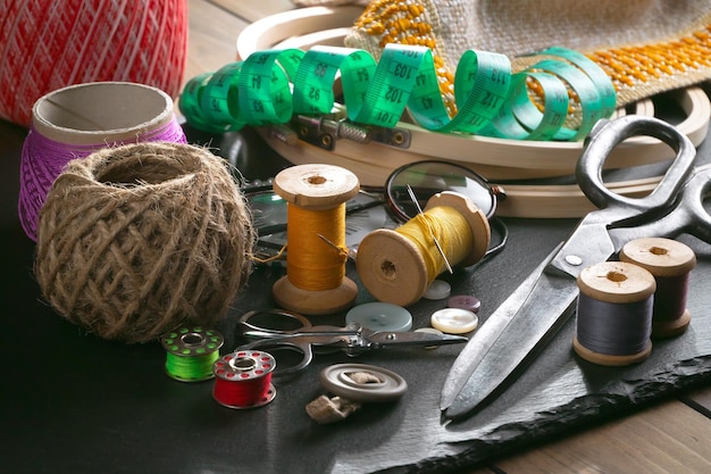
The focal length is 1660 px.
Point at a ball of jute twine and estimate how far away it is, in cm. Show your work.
Location: (144, 241)
Edges: (35, 268), (249, 214)
Size in pixels = sqrt((249 - 35)**2 + (268 - 214)**2) = 221 px
Physical size ~ 8.2 cm
Depth = focal length * physical size / size in pixels = 1660 * 8.2 / 221 = 61.6 cm
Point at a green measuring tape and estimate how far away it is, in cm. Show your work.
Location: (403, 89)
Edges: (185, 89), (615, 96)
Size in pixels = sqrt((615 - 185)**2 + (96 - 89)**2) = 430 px
Physical size ~ 19.4 cm
Depth = focal length * physical size / size in pixels = 1660 * 19.4 / 430 = 74.9 cm
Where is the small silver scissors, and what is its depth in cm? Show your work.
Location: (324, 337)
Edges: (237, 330), (465, 341)
Size in pixels = sqrt((465 - 237)**2 + (341 - 330)**2) = 228 px
Physical size ~ 8.5 cm
Depth = focal length * physical size / size in pixels = 1660 * 8.5 / 228 = 61.9 cm
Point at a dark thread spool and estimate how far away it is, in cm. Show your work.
Location: (615, 314)
Edges: (610, 365), (619, 262)
Size in pixels = sqrt((619 - 610)**2 + (365 - 262)**2) = 103 px
Physical size ~ 3.8 cm
Depth = focal length * physical size / size in pixels = 1660 * 3.8 / 103 = 61.2 cm
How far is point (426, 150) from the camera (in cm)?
73.1
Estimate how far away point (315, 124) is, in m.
0.748
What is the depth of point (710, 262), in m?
0.681
